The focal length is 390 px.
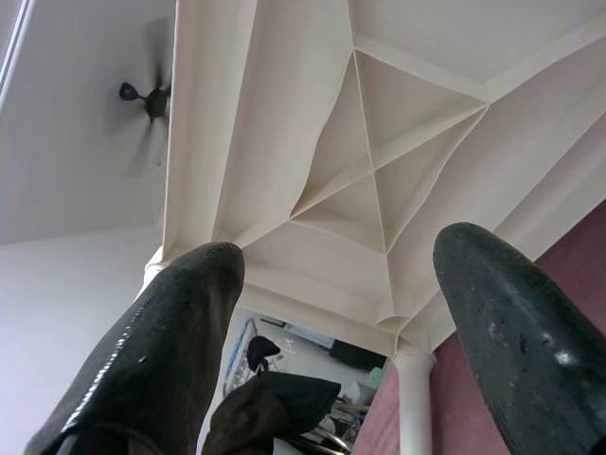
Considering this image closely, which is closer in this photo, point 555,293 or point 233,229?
point 555,293

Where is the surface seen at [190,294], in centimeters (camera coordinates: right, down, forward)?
(-2.1, 1.2, 7.1)

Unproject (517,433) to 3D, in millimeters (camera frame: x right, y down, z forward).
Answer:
(37, 36, 66)

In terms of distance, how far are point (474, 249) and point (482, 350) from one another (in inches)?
0.82

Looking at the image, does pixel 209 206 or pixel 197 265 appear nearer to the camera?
pixel 197 265

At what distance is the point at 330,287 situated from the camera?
0.339 metres

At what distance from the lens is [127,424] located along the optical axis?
0.060 meters

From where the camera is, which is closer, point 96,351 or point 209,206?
point 96,351

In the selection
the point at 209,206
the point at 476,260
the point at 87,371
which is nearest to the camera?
the point at 87,371

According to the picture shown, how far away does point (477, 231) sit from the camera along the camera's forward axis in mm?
89

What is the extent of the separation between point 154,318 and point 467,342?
0.065 metres

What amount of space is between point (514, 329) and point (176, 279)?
2.40 inches

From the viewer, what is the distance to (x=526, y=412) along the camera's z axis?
0.064 m

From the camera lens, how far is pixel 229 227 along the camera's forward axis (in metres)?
0.296

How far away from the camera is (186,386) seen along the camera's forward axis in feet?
0.207

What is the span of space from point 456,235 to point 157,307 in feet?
0.219

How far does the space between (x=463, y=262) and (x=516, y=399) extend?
2.9 centimetres

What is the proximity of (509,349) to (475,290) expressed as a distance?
14 millimetres

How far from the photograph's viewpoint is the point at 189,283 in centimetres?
7.3

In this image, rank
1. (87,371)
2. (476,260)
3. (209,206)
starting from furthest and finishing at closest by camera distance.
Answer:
(209,206) → (476,260) → (87,371)

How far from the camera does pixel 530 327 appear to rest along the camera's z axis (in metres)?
0.063

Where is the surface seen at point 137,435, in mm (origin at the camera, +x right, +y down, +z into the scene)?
(-26, 33, 60)

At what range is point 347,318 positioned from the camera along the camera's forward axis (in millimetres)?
351
